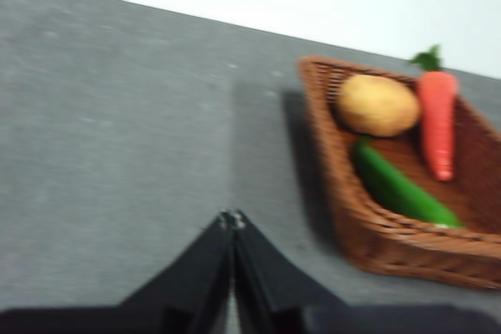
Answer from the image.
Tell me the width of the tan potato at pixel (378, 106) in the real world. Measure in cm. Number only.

6.2

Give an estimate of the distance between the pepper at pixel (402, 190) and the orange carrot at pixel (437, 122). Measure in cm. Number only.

14.3

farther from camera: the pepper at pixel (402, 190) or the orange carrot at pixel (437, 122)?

orange carrot

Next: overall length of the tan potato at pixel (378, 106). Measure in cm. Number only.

9.1

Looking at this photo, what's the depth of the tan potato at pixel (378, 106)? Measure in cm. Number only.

42.0

